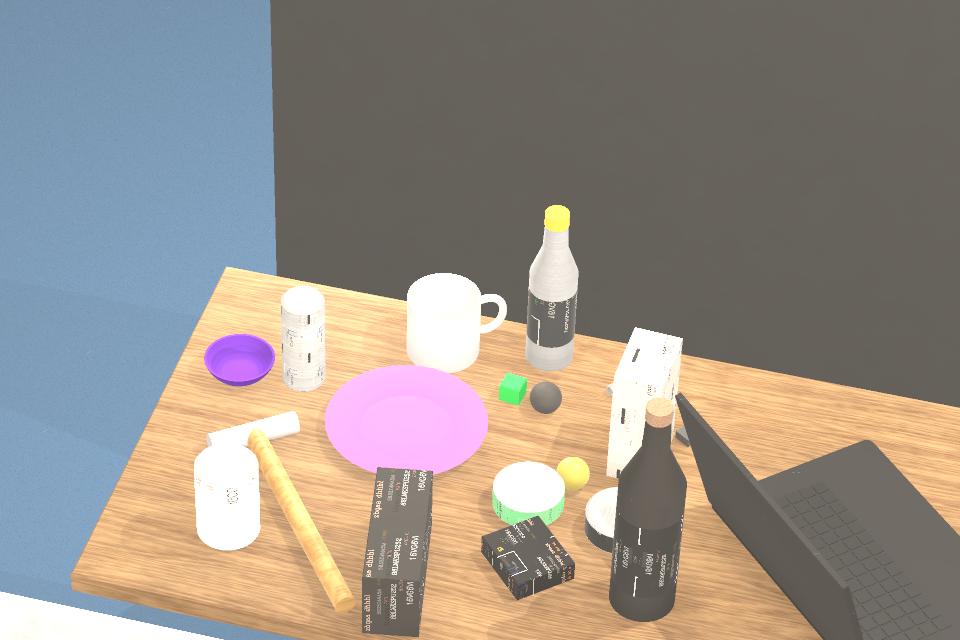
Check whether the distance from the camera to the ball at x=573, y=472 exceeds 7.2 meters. No.
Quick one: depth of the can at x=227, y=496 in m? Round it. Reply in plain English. The range from the camera to the can at x=227, y=496 is 3.3 meters.
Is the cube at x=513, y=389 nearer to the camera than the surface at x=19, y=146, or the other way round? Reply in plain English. Between the surface at x=19, y=146 and the cube at x=513, y=389, the one that comes first in depth is the cube at x=513, y=389.
